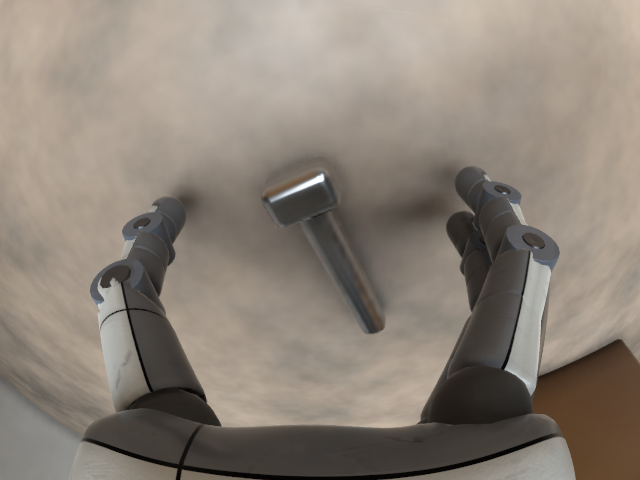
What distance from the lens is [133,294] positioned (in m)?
0.070

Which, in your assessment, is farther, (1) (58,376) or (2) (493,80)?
(1) (58,376)

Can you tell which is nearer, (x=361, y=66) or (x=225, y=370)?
(x=361, y=66)

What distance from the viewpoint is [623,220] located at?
153 millimetres

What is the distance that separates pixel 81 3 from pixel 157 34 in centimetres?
5.5

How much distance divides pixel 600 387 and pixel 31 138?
1.996ft

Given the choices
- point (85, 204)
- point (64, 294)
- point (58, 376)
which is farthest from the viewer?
point (58, 376)

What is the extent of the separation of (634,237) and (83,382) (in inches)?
27.14

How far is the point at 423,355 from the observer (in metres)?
0.233

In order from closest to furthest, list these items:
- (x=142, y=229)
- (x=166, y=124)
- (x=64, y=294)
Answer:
(x=142, y=229) → (x=166, y=124) → (x=64, y=294)

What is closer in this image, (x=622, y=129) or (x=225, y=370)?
(x=622, y=129)

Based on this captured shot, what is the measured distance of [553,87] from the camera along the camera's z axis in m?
0.107

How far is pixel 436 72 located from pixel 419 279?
12.2 centimetres

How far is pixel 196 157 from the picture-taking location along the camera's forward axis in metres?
0.134

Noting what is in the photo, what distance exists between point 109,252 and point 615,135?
1.134 feet

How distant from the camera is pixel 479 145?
0.425 feet

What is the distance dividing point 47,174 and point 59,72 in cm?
6.8

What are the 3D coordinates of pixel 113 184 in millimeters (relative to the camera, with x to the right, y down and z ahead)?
(-117, -32, 140)

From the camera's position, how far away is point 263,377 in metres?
0.251

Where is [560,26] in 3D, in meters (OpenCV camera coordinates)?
(0.121, -0.108, 0.087)

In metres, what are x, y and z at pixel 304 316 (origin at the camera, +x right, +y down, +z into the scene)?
(-0.011, 0.052, 0.199)

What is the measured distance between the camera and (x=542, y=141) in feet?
0.411

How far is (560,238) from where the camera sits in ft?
0.533
